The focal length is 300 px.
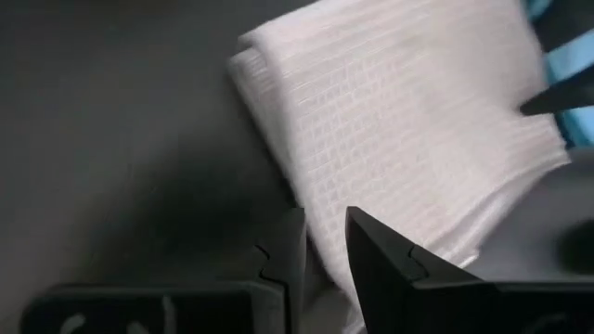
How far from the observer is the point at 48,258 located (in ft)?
0.402

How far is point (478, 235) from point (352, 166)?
110mm

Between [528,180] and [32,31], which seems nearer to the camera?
[32,31]

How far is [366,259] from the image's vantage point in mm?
82

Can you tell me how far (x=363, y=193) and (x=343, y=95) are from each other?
56 millimetres

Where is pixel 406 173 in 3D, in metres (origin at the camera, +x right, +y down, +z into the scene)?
(0.065, 0.002, 0.183)

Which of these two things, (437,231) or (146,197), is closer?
(146,197)

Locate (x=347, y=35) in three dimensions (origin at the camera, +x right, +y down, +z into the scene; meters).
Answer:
(0.027, -0.074, 0.166)

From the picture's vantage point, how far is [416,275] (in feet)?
0.198

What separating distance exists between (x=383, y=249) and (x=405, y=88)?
0.448ft

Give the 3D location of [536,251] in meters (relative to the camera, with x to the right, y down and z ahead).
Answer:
(0.184, 0.064, 0.231)

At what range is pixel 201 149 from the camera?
14.4cm

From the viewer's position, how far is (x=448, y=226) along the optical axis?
7.67 inches

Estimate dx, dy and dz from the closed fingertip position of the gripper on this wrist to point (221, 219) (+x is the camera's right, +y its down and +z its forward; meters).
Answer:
(-0.048, 0.005, 0.037)

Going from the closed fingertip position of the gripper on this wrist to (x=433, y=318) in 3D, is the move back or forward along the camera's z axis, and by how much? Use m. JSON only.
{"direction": "back", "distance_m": 0.059}

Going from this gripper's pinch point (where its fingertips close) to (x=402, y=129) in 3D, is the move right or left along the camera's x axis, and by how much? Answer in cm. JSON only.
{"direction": "right", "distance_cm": 5.2}

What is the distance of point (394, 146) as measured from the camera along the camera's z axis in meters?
0.179

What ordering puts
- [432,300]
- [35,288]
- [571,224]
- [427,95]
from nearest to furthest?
[432,300] → [35,288] → [427,95] → [571,224]

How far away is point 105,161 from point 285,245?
0.101 metres

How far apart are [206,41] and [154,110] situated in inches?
1.66

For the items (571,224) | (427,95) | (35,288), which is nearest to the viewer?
(35,288)

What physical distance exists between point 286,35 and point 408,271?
131 mm

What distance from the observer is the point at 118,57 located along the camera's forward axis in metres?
0.132

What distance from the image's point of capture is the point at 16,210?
119 mm

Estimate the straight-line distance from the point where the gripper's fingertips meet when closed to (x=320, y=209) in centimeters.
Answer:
5.2

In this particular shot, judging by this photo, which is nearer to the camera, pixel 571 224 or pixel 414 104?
pixel 414 104

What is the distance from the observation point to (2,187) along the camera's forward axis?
0.118m
